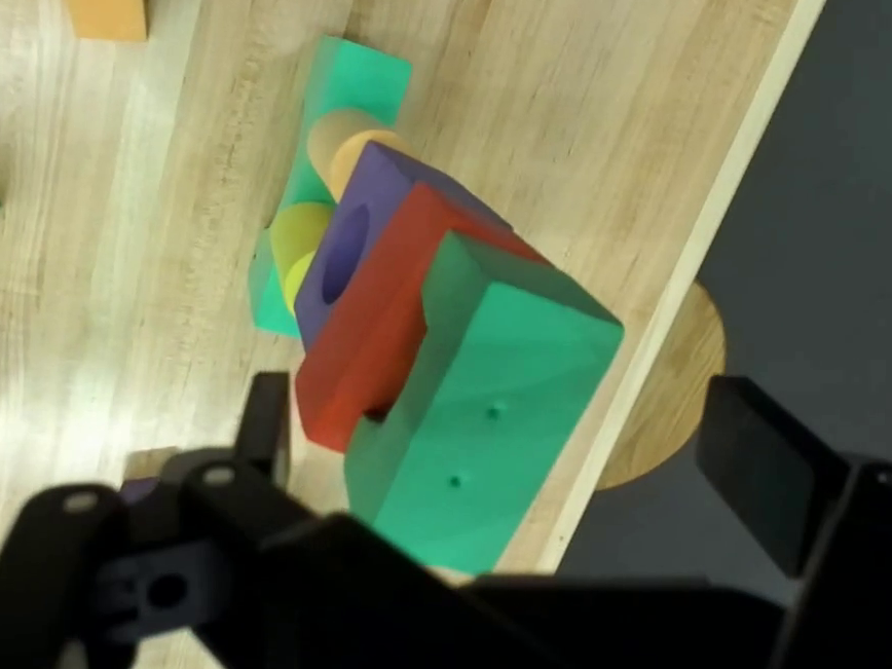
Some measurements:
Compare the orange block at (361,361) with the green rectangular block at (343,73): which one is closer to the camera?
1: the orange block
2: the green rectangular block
1: the orange block

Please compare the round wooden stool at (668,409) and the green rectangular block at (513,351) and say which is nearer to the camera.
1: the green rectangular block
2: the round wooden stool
1: the green rectangular block

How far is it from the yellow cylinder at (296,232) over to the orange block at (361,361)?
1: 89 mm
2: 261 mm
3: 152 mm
3: 152 mm

